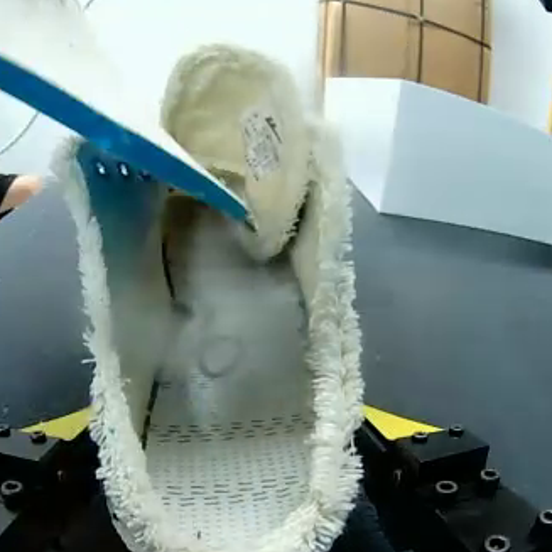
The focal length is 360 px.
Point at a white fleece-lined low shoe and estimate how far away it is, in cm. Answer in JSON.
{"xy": [223, 390], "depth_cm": 12.9}
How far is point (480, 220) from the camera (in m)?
0.334
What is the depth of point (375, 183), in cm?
35.1
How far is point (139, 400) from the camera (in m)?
0.113
